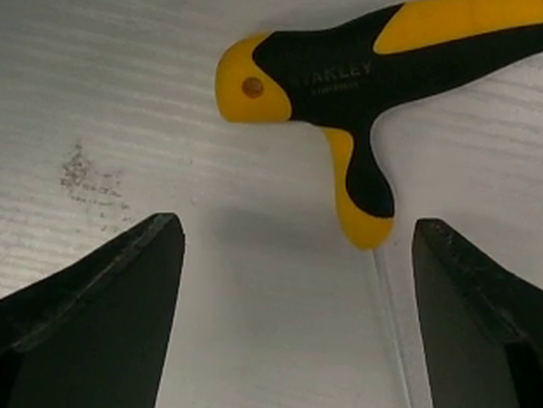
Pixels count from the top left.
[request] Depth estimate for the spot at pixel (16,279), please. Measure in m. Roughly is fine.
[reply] 0.18 m.
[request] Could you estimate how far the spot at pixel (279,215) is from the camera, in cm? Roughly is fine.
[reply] 17 cm.
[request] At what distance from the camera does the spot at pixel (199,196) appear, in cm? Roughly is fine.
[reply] 17 cm.
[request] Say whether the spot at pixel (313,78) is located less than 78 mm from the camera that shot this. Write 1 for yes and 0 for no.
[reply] 0
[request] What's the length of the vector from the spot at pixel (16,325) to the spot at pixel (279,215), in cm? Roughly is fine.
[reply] 9 cm.
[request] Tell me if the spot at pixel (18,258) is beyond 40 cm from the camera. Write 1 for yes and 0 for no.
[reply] 0
